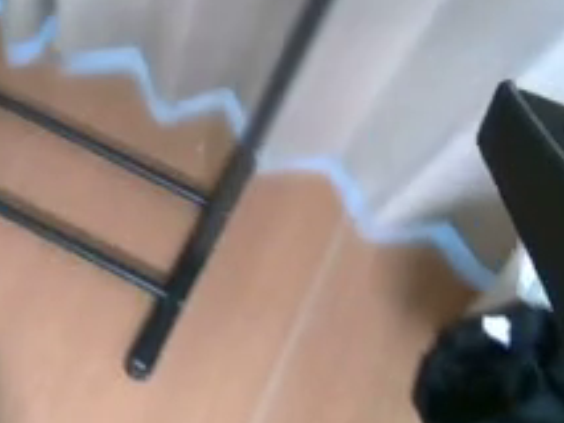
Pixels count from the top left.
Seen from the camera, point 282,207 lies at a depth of 1.40 metres.
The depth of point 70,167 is 1.32 metres.
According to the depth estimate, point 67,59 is 1.35 metres from the camera.
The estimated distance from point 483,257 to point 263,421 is 0.43 metres.
